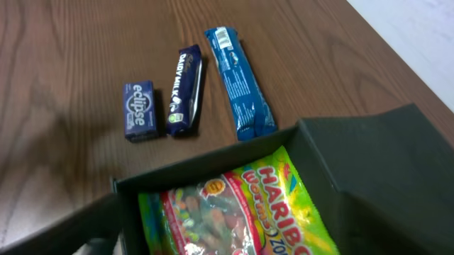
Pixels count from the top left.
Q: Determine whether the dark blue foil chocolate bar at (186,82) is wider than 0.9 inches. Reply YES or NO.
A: YES
